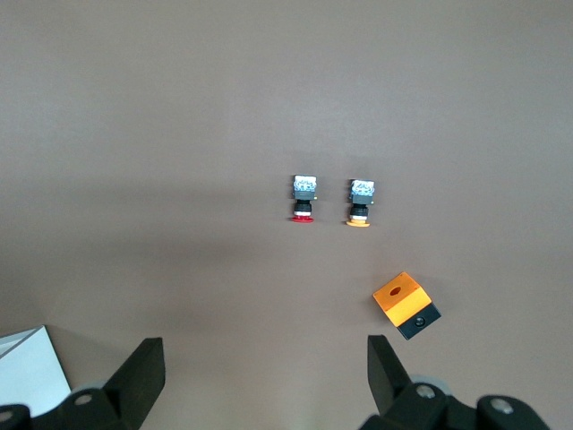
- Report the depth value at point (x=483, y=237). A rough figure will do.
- Estimated at 61 cm.
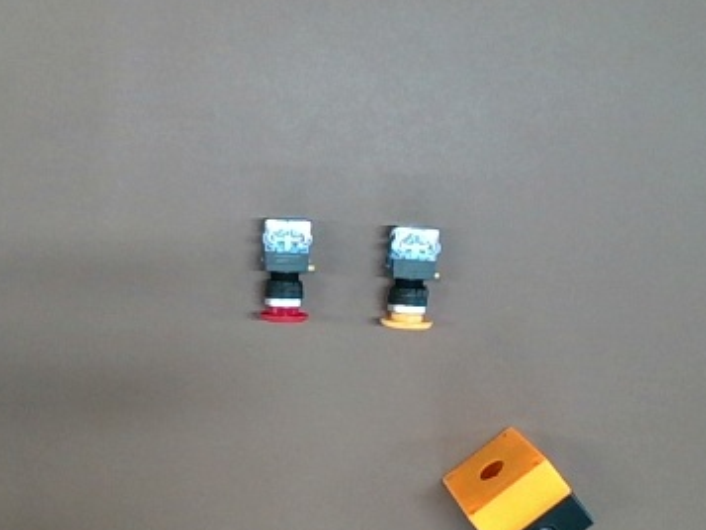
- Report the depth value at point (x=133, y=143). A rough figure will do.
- Estimated at 56 cm.
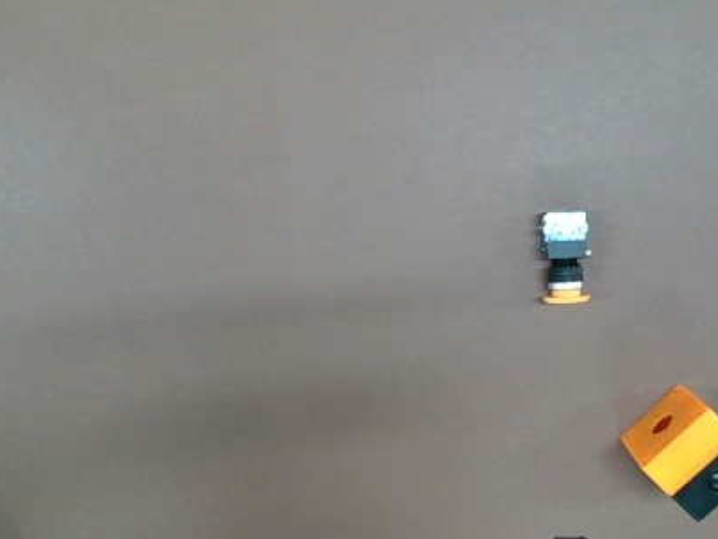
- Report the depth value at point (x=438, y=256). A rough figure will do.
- Estimated at 60 cm.
